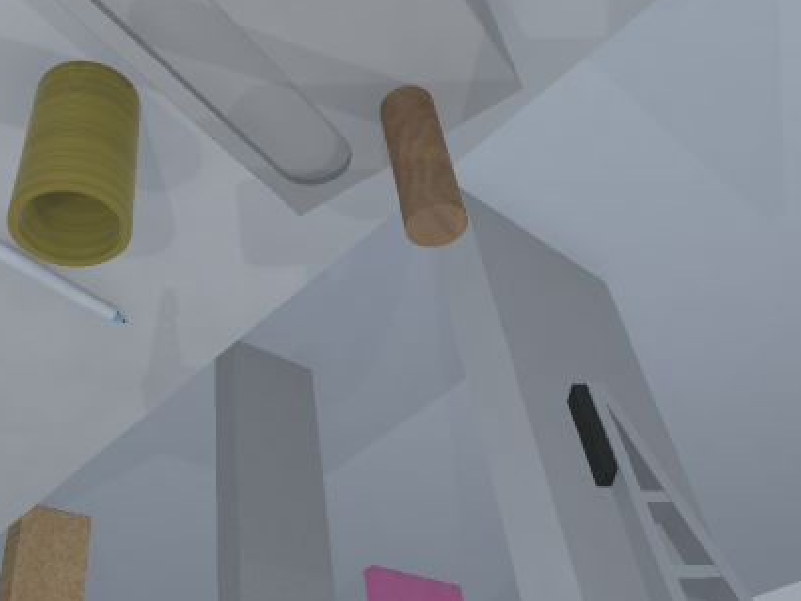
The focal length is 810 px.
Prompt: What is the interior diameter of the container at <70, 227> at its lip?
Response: 3.4 centimeters

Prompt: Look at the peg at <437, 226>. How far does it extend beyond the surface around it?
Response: 5.3 centimeters

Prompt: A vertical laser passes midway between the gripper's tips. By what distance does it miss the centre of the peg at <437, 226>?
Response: 7.2 centimeters

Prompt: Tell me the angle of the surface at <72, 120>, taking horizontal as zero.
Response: 89°

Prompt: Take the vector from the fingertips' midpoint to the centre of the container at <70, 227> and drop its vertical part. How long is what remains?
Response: 10.0 centimeters

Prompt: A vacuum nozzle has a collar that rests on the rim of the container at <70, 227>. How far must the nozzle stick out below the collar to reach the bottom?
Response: 6.3 centimeters

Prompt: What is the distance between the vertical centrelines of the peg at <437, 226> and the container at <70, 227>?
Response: 11.7 centimeters

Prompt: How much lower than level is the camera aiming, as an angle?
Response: 37°

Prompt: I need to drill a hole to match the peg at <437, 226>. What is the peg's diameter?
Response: 1.8 centimeters

